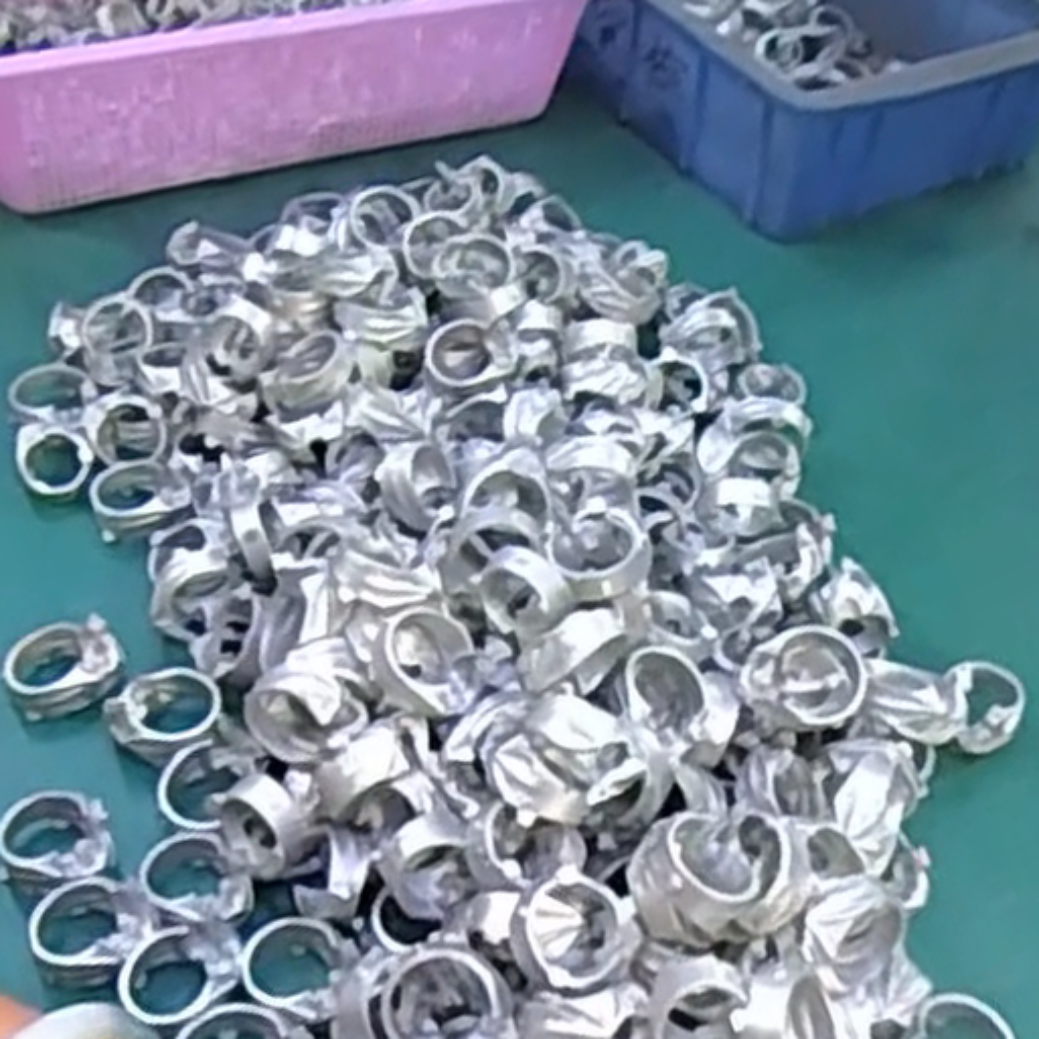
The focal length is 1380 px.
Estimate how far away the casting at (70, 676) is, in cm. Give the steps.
Opposite edges: (3, 688), (123, 651)
Physical span: about 3.4 cm
Span in pixels = sqrt((123 - 3)^2 + (688 - 651)^2) = 126 px
Depth = focal length * physical span / span in pixels = 1380 * 3.4 / 126 = 37.2 cm
